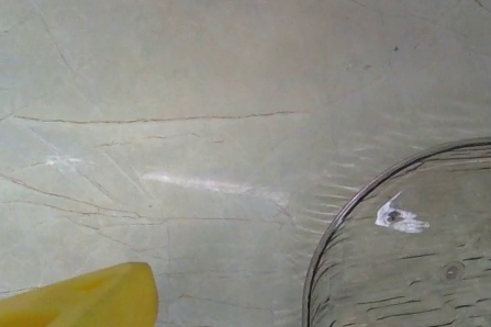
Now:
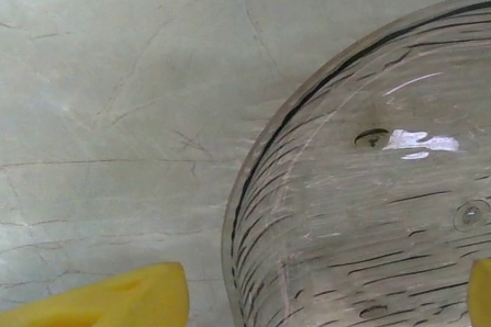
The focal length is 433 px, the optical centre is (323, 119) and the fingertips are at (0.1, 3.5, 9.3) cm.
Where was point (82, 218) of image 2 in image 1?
[203, 258]
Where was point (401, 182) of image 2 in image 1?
[407, 246]
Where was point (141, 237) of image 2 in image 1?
[236, 273]
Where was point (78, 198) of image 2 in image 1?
[205, 243]
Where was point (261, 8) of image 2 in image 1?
[339, 133]
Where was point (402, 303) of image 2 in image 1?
out of view
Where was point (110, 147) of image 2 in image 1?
[233, 210]
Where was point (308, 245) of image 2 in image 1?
[343, 287]
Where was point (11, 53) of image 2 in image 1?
[194, 151]
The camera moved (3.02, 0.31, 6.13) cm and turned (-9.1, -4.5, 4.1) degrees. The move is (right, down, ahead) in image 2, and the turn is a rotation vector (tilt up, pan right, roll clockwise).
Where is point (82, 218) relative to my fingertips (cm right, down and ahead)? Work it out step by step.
In image 1: (203, 258)
Lens distortion: small
With the camera's turn undone = (203, 258) rotated by (9.1, 4.5, -4.1) degrees = (250, 190)
Shift in x = 250 - 82 = 168 px
Pixels from centre = 250 - 323 = -73 px
Depth = (focal length * move right - pixels from centre * move ahead) / shift = (433 * 3.02 - (-73) * 6.13) / 168 = (1307.66 - (-447.49)) / 168 = 1755.15 / 168 = 10.4 cm
Right of the camera = (x - centre x) * depth / focal length = (82 - 323) * 10.4 / 433 = -5.8 cm
Down from the camera = (y - centre y) * depth / focal length = (218 - 119) * 10.4 / 433 = 2.4 cm
From the fingertips = (right, down, depth) - fingertips = (-5.8, 2.4, 10.4) - (0.1, 3.5, 9.3) = (-5.9, -1.1, 1.1) cm
Between the fingers? no
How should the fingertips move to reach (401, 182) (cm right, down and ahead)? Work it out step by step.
In image 1: (407, 246)
Lens distortion: small
With the camera's turn undone = (407, 246) rotated by (9.1, 4.5, -4.1) degrees = (446, 168)
Shift in x = 446 - 401 = 45 px
Pixels from centre = 446 - 323 = 123 px
Depth = (focal length * move right - pixels from centre * move ahead) / shift = (433 * 3.02 - 123 * 6.13) / 45 = (1307.66 - 753.99) / 45 = 553.67 / 45 = 12.3 cm
Right of the camera = (x - centre x) * depth / focal length = (401 - 323) * 12.3 / 433 = 2.2 cm
Down from the camera = (y - centre y) * depth / focal length = (182 - 119) * 12.3 / 433 = 1.8 cm
From the fingertips = (right, down, depth) - fingertips = (2.2, 1.8, 12.3) - (0.1, 3.5, 9.3) = (2.1, -1.7, 3.0) cm
Between the fingers? no
